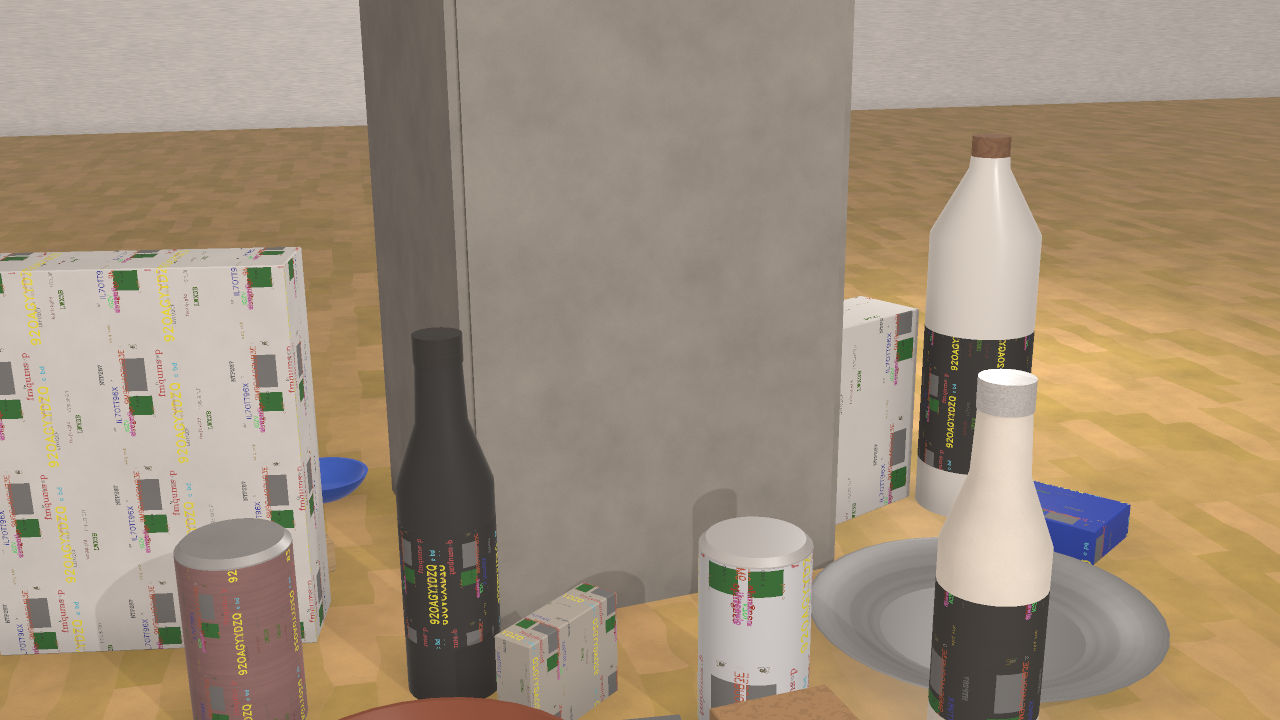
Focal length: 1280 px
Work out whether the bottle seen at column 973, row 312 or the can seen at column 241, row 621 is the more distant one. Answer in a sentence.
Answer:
Comparing the can seen at column 241, row 621 and the bottle seen at column 973, row 312, the more distant object is the bottle.
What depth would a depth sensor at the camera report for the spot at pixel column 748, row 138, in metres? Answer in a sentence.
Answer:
As far as I can tell, the spot at pixel column 748, row 138 is 0.857 m from the camera.
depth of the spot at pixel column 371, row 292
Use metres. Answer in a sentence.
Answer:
The estimated depth of the spot at pixel column 371, row 292 from the camera is 1.872 m.
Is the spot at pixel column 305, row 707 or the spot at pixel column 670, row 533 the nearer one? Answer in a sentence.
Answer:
In the comparison between the spot at pixel column 305, row 707 and the spot at pixel column 670, row 533, the closer to the camera is the spot at pixel column 305, row 707.
